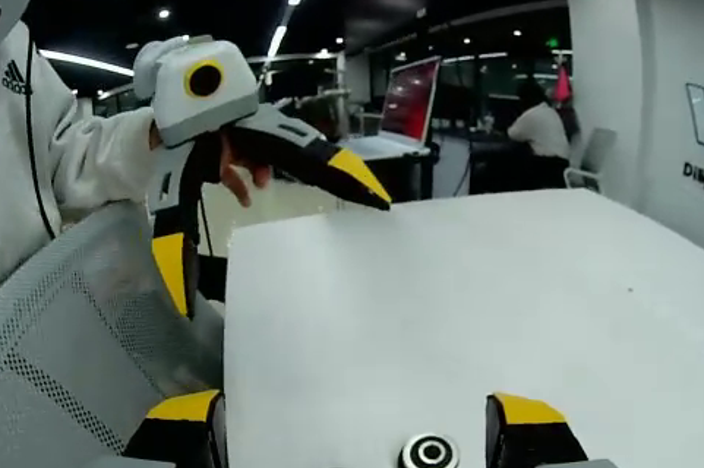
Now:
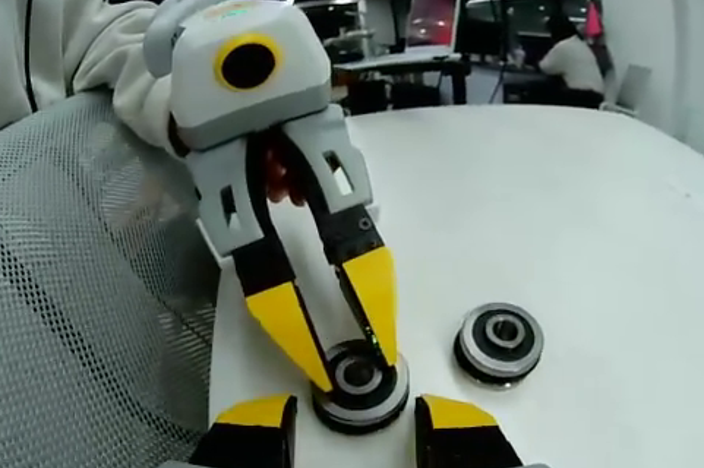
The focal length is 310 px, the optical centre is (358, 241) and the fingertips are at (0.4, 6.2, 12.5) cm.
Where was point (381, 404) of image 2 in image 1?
out of view
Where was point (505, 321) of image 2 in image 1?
[432, 445]
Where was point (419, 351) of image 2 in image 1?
[375, 462]
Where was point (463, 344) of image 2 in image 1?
[404, 461]
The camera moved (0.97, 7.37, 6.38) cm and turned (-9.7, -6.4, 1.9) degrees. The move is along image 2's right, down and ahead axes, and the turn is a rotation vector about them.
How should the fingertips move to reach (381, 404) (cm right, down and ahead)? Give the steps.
Match in image 1: out of view, so can't triangulate
Depth ≈ 11.0 cm
Right of the camera ≈ 0.9 cm
Down from the camera ≈ 6.4 cm
From the fingertips = (right, down, depth) − fingertips = (0.9, 6.4, 11.0) − (0.4, 6.2, 12.5) = (0.5, 0.2, -1.5) cm
Would the fingertips close on that exact spot? yes
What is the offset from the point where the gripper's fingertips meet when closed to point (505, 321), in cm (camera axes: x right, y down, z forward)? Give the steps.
Match in image 1: (432, 445)
Lens distortion: too large to triangulate
Depth ≈ 13.2 cm
Right of the camera ≈ 7.0 cm
Down from the camera ≈ 3.8 cm
From the fingertips = (right, down, depth) − fingertips = (7.0, 3.8, 13.2) − (0.4, 6.2, 12.5) = (6.6, -2.4, 0.7) cm
Would the fingertips close on that exact spot? no
